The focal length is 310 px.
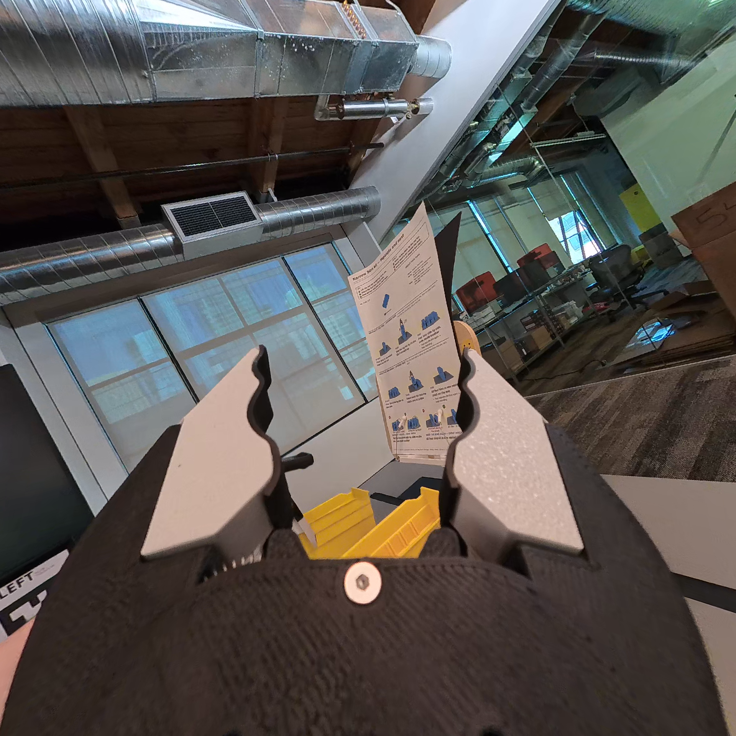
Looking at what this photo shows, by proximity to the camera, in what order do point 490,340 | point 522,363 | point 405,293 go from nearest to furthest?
point 405,293, point 522,363, point 490,340

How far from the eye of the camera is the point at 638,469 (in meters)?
1.48

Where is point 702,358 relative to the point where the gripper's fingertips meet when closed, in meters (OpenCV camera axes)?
(2.268, -0.048, 1.937)

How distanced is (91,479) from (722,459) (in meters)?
3.86

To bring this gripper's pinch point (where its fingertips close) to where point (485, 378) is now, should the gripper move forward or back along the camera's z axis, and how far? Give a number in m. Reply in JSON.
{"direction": "back", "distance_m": 0.048}

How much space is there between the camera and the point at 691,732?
0.04m

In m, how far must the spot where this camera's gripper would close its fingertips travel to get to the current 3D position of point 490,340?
4.47

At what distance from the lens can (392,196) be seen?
3.37 m

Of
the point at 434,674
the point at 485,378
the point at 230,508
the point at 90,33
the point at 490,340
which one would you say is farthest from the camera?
the point at 490,340

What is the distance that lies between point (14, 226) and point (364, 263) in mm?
3160

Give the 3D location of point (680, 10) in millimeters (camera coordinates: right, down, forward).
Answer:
(3424, -3920, 3386)

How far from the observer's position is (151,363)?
2.90 meters

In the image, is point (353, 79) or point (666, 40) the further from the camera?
point (666, 40)

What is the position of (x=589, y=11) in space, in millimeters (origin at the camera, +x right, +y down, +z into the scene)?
(1926, -3100, 2687)

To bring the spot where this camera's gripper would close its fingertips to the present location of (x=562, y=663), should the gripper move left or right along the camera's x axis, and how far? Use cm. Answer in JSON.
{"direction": "right", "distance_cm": 2.8}

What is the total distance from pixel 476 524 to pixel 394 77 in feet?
9.66

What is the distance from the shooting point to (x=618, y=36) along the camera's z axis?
11.701 ft

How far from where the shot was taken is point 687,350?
7.046 feet

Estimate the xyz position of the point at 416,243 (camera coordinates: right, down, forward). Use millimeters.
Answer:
(89, -227, 564)

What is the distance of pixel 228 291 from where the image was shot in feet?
11.00

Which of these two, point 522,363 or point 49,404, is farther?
point 522,363

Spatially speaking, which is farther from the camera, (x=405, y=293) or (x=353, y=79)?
(x=353, y=79)

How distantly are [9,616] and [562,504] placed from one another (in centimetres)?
122.7

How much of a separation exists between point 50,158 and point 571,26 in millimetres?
4553

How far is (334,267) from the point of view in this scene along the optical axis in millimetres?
4000

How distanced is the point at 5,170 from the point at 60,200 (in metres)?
0.36

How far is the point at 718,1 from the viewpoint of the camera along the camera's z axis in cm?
364.2
